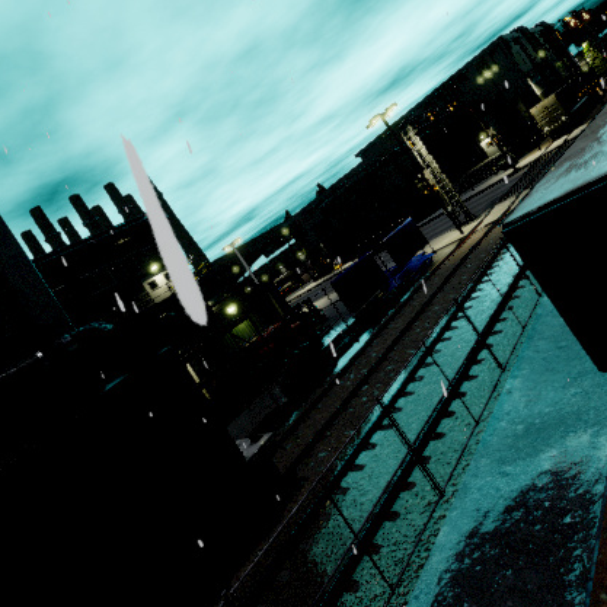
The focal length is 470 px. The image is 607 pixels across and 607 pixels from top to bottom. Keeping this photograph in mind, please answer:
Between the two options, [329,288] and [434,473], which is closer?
[434,473]

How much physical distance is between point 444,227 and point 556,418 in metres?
35.4

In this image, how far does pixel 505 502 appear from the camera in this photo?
8.30 m

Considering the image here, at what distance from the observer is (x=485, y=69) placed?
75.0 m

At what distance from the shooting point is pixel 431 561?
793 centimetres

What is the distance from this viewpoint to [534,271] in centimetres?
788

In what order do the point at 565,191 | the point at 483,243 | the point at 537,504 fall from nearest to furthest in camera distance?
the point at 565,191, the point at 537,504, the point at 483,243

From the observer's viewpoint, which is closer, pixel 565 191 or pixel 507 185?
pixel 565 191

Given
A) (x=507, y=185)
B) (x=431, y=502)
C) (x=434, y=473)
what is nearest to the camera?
(x=431, y=502)

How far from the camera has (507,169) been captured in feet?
171

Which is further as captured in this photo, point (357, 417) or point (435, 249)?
point (435, 249)

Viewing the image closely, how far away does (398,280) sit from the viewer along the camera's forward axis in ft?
99.3

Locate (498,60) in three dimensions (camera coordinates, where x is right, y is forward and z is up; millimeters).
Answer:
(30448, 73461, 38403)

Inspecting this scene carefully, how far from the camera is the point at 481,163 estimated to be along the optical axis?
65696mm

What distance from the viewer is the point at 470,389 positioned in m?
11.9

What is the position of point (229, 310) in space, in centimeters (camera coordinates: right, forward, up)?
(-472, 2893, -40)

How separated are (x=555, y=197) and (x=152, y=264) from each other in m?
32.7

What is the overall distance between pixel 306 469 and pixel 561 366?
6916mm

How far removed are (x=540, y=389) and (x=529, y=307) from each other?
415cm

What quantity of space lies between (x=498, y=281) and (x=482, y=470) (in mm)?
10649

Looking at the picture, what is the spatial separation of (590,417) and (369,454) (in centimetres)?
483

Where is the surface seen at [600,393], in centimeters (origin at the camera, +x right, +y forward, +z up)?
(569, 976, -170)

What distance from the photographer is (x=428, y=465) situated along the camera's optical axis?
10.1 m
